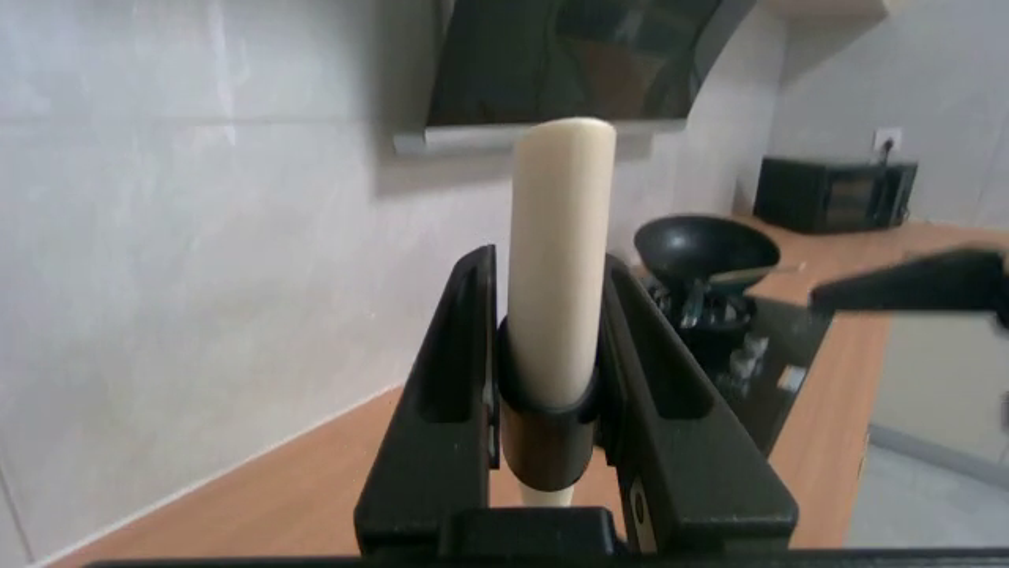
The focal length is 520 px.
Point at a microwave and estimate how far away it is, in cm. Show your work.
Pixel: (833, 193)
Endpoints: (833, 232), (836, 163)
Apparent size = √((836 − 833)² + (232 − 163)²) = 69 px
Actual size ≈ 20.3 cm
Depth = focal length × actual size ÷ apparent size = 520 × 20.3 ÷ 69 = 153.0 cm
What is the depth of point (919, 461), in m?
1.537
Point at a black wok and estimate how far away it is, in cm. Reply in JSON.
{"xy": [705, 251], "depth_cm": 101.8}
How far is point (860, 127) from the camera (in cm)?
164.6
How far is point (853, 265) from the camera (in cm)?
124.3
